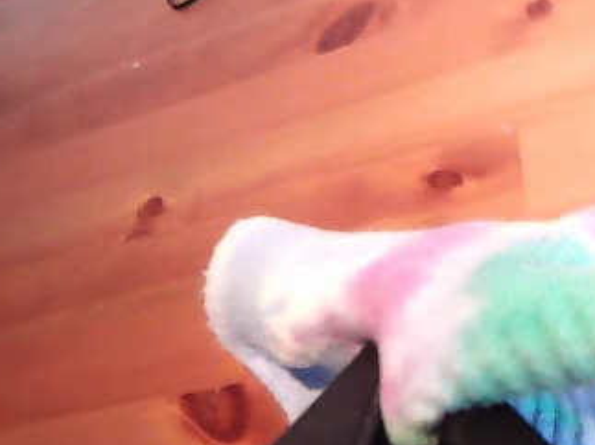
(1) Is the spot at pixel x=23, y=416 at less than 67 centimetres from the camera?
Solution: yes
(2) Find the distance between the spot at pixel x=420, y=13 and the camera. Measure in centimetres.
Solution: about 43.2 centimetres
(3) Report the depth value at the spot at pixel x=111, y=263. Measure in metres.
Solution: about 0.443 metres
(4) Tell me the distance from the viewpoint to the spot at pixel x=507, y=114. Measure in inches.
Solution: about 14.2 inches
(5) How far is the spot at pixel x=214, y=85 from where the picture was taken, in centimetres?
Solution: about 49.1 centimetres
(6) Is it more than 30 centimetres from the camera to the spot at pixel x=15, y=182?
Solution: yes
